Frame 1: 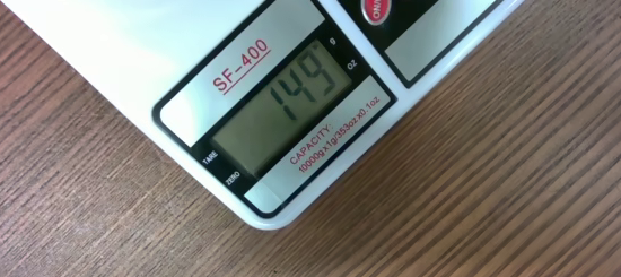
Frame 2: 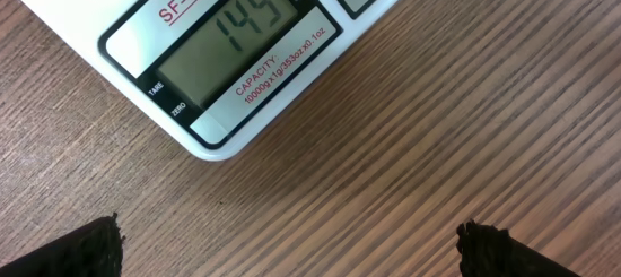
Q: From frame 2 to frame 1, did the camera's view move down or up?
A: up
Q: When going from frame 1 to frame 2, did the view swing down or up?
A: down
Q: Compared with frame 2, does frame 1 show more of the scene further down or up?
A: up
